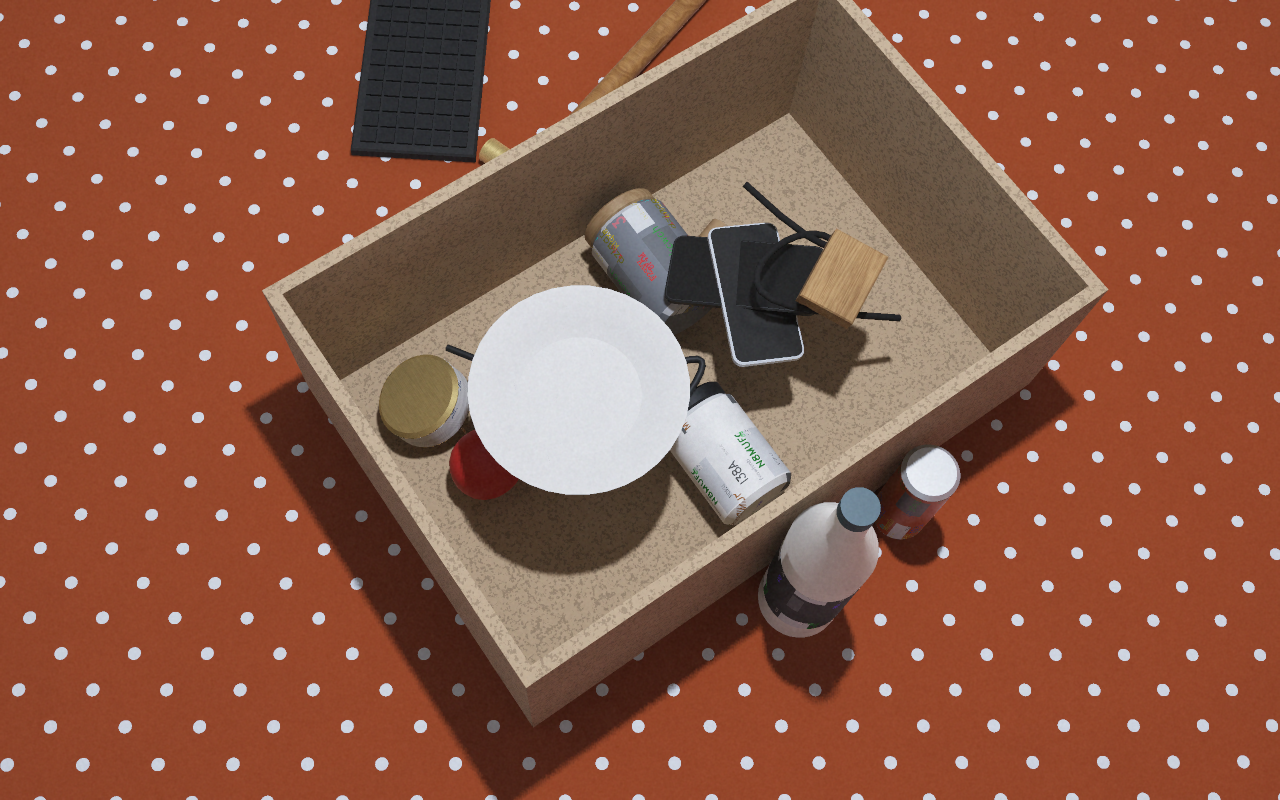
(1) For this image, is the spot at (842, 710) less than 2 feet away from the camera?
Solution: No.
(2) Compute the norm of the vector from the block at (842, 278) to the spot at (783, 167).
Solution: 0.9 feet
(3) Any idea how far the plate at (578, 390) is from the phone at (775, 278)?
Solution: Just about 0.7 feet.
